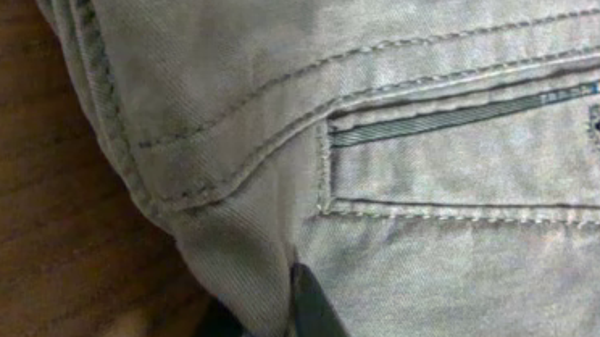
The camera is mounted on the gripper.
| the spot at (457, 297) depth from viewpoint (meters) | 0.134 |
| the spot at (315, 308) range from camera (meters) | 0.081 |
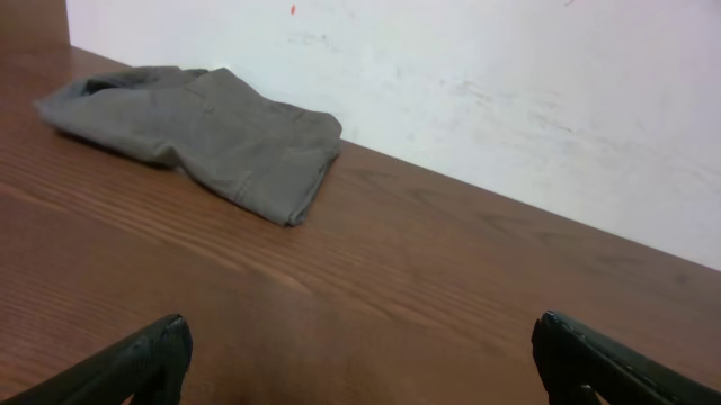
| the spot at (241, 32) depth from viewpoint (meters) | 0.556 |
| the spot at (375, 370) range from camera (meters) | 0.276 |
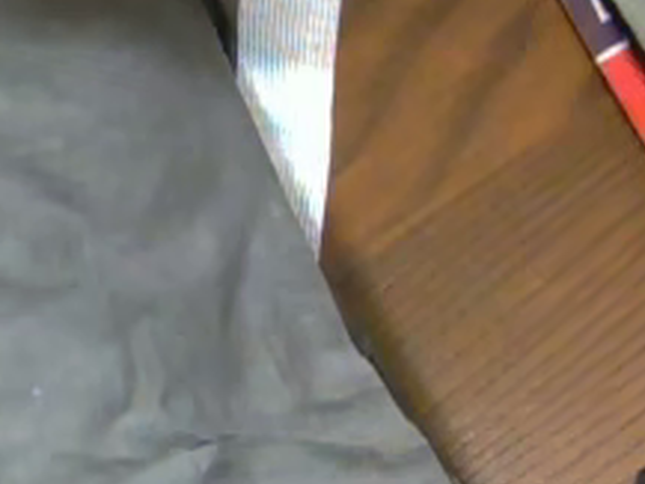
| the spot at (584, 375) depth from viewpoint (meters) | 0.261 |
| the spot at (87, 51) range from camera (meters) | 0.258 |
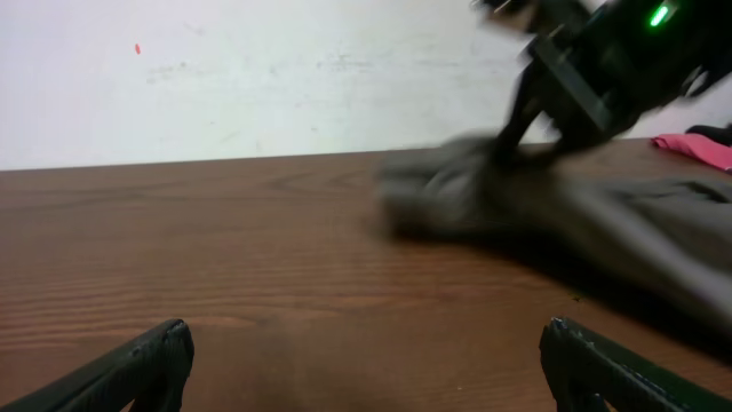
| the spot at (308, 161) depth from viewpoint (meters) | 0.587 |
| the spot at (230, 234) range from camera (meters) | 0.420 |
